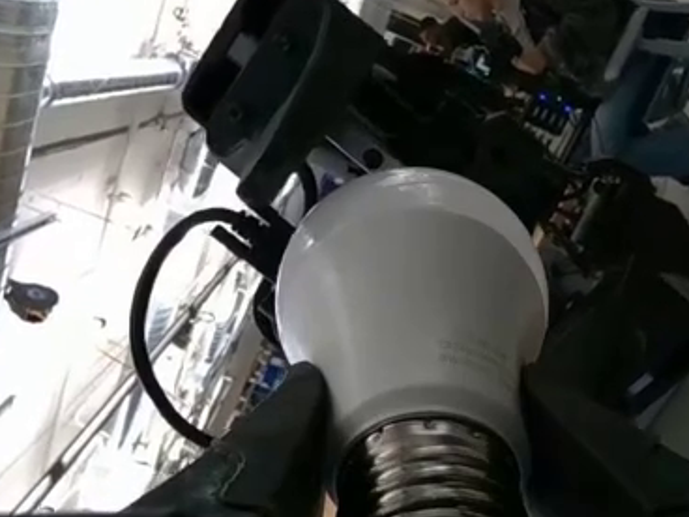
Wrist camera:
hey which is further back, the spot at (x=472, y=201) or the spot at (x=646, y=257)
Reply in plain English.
Of the spot at (x=472, y=201) and the spot at (x=646, y=257), the more distant from the viewpoint is the spot at (x=646, y=257).

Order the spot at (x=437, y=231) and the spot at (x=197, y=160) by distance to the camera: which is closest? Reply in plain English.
Of the two, the spot at (x=437, y=231) and the spot at (x=197, y=160), the one nearest the camera is the spot at (x=437, y=231).

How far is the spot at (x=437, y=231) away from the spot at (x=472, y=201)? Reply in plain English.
Measured point to point, the spot at (x=437, y=231) and the spot at (x=472, y=201) are 1.4 centimetres apart.

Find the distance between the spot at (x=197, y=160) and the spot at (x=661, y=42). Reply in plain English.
A straight line from the spot at (x=197, y=160) to the spot at (x=661, y=42) would be 412.8 centimetres long.

